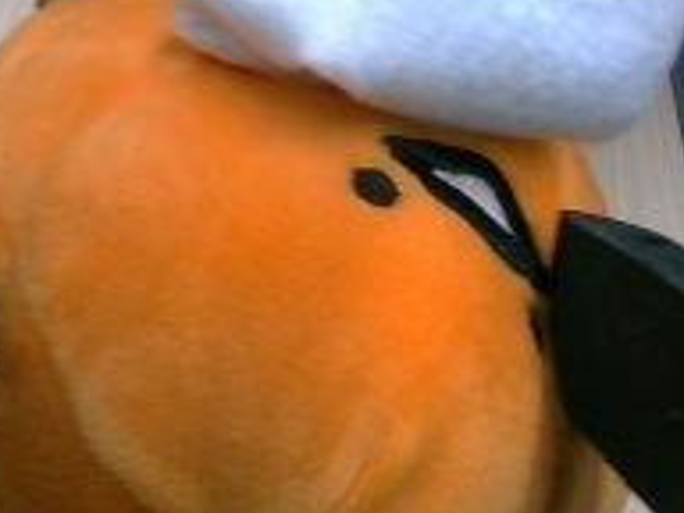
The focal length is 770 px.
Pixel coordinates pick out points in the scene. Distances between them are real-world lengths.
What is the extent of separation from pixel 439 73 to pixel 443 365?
33mm

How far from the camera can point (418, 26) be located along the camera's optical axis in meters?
0.087

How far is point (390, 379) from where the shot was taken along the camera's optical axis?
88mm

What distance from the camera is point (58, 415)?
7.7 centimetres

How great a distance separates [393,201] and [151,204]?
1.16 inches

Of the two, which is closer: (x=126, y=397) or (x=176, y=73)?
(x=126, y=397)

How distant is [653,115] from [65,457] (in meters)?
0.236

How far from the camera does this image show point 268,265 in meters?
0.089

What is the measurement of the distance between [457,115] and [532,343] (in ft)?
0.089

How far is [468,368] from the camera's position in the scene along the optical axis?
94 mm

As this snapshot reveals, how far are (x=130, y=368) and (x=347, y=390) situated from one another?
0.078 ft

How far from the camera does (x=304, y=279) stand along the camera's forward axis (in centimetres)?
9.0

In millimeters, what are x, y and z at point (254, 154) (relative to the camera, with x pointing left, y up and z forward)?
(11, 12, 93)

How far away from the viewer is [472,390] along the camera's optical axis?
0.093 m

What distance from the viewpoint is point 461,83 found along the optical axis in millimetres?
90

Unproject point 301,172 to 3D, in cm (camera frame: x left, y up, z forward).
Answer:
(0.5, 1.0, 9.3)

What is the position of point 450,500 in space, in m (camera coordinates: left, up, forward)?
(-0.011, -0.026, 0.090)

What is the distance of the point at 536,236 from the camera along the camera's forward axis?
0.319 feet

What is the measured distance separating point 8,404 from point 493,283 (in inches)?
2.14
